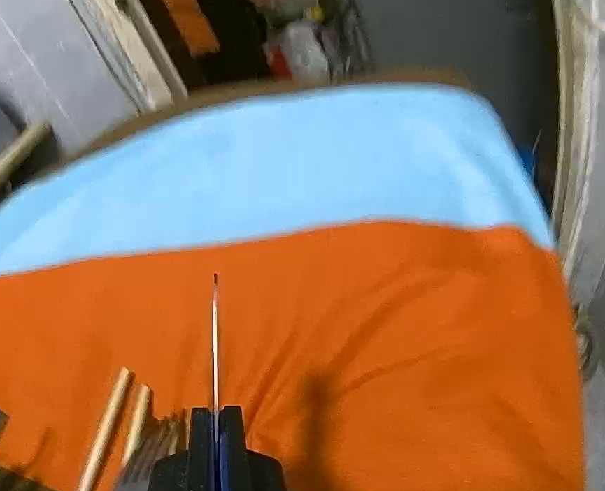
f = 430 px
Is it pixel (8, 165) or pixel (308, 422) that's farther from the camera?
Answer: Pixel (8, 165), it's more distant.
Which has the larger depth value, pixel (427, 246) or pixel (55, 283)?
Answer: Pixel (55, 283), it's more distant.
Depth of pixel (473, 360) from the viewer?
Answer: Roughly 15.9 centimetres.
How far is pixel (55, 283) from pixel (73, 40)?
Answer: I get 53.3 centimetres.
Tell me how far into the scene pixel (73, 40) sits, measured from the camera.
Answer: Estimated at 58.0 centimetres.
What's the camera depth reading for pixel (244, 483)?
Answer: That's 8.1 centimetres.
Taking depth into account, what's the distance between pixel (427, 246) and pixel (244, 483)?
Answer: Best guess: 15.1 centimetres.
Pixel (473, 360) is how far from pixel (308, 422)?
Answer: ~7.1 centimetres
